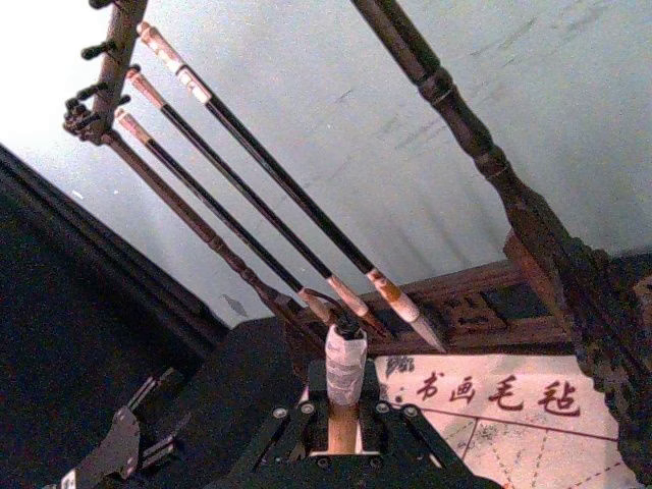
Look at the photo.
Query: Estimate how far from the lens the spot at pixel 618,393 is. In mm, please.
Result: approximately 184 mm
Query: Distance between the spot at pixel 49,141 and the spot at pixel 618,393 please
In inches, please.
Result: approximately 34 in
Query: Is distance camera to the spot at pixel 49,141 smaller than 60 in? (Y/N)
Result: Y
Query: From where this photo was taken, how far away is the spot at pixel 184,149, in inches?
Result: approximately 20 in
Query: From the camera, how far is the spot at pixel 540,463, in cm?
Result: approximately 23 cm
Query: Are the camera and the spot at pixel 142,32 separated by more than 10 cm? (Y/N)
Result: Y
